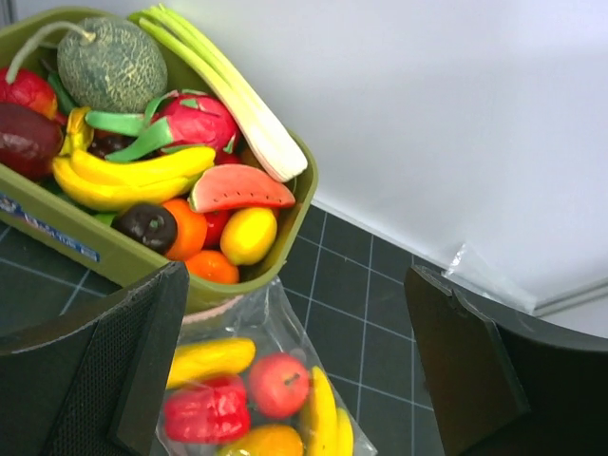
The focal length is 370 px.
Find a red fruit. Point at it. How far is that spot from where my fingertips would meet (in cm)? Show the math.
Where the fingertips would meet: at (296, 275), depth ≈ 14.9 cm
Red fruit: at (279, 380), depth ≈ 45.0 cm
Forward = object depth − fingertip depth = 45.0 − 14.9 = 30.1 cm
Right of the fingertips ≈ -2.7 cm
Down from the fingertips ≈ 16.4 cm
Distance = √(forward² + right² + down²) = √(30.1² + (-2.7)² + 16.4²) = 34.4 cm
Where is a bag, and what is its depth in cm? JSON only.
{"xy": [252, 391], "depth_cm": 44.1}
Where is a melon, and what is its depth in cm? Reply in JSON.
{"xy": [110, 64], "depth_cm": 41.0}
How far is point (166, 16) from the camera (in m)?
0.475
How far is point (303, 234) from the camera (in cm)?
67.1
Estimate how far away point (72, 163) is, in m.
0.387
